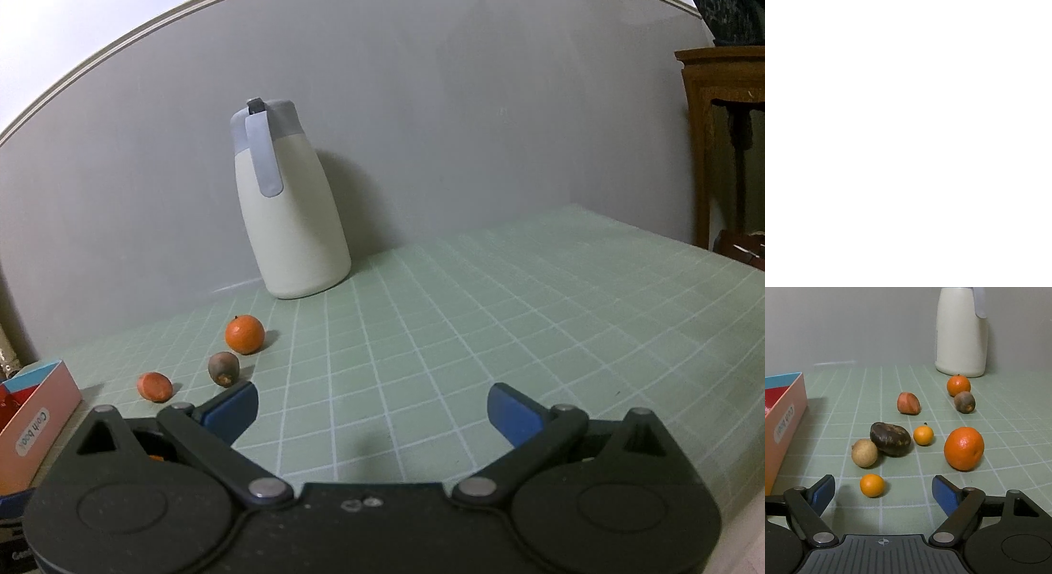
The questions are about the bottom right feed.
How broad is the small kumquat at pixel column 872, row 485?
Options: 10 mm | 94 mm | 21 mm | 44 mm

21 mm

